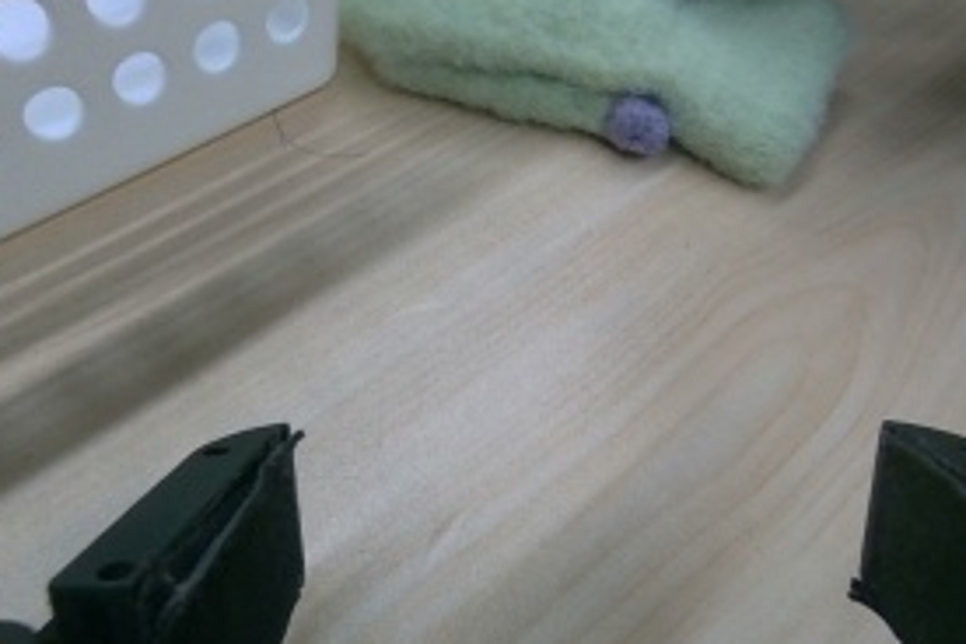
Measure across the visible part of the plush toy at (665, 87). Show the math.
Actual size: about 9.4 cm
Endpoints: (407, 87), (827, 87)
Size in the image = 827 - 407 = 420 px
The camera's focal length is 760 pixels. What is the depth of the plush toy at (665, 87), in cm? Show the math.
Distance from the camera = focal length * actual size / size in the image = 760 * 9.4 / 420 = 17.0 cm
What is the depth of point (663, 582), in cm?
12.6
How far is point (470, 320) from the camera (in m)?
0.143
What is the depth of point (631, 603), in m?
0.123
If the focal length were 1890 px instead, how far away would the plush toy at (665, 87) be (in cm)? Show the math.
Distance from the camera = focal length * actual size / size in the image = 1890 * 9.4 / 420 = 42.3 cm
